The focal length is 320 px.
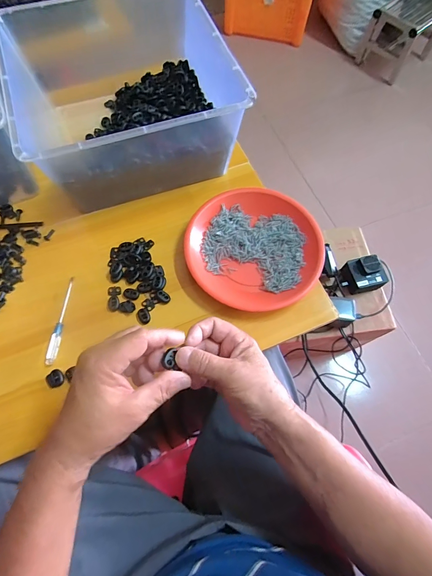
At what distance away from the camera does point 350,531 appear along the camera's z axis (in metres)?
0.307

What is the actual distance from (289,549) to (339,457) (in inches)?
6.53

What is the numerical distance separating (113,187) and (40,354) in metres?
0.247

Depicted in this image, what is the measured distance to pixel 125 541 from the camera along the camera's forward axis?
1.369ft

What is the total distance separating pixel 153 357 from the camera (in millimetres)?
319

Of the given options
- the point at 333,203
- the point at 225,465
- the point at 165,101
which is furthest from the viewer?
the point at 333,203

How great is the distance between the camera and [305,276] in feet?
1.463

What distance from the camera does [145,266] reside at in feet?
1.500

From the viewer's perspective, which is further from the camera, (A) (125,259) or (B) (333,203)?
(B) (333,203)

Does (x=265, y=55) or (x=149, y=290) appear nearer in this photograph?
(x=149, y=290)

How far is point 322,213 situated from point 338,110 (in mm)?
850

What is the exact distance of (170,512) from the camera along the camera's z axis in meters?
0.451

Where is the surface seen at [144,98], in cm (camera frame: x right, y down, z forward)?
(-12.7, -33.5, 56.8)

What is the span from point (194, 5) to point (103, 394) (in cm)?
57.9

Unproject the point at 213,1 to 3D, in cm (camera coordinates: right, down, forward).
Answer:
(-1.3, -158.9, 178.1)

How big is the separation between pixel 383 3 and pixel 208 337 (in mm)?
1741

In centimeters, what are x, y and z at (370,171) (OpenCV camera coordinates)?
(81.2, -61.5, 169.0)

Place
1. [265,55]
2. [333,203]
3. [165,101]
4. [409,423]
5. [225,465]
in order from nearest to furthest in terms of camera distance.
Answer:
[225,465], [165,101], [409,423], [265,55], [333,203]

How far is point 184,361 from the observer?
12.35 inches

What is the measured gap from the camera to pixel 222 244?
0.477m

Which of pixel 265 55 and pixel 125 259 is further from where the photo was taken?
pixel 265 55

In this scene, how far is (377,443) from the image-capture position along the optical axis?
0.947 m

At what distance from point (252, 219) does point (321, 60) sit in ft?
4.819
